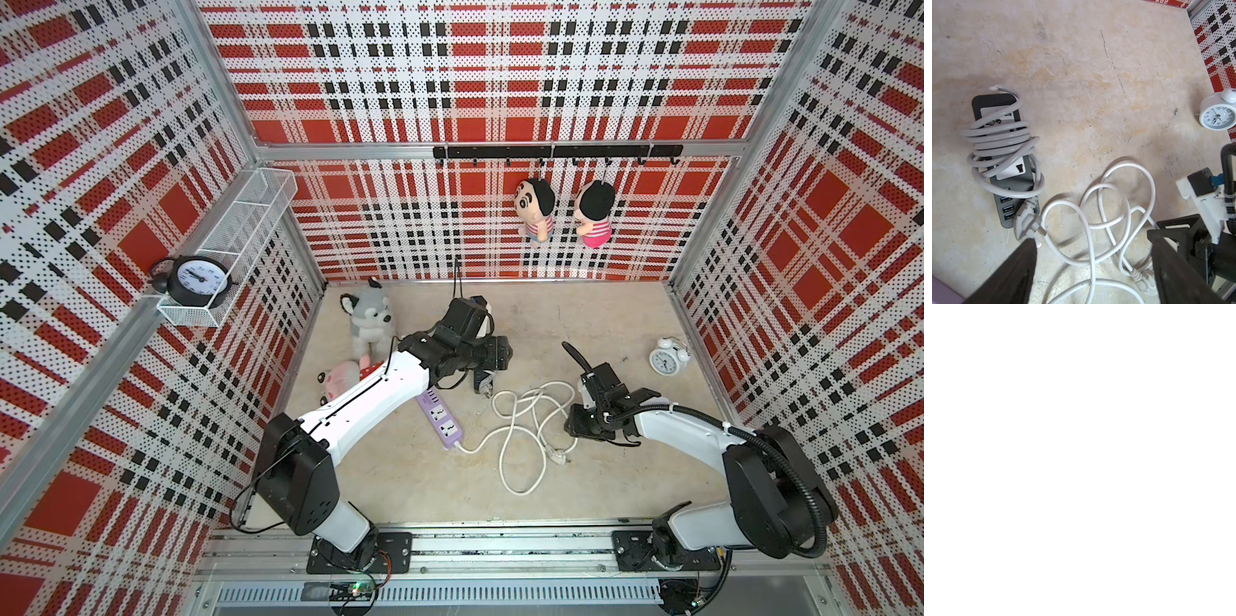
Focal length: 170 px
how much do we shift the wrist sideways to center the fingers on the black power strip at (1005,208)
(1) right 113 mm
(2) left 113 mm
(2) left 113 mm
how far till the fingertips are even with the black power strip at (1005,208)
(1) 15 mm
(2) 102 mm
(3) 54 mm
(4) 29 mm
(2) 102 mm
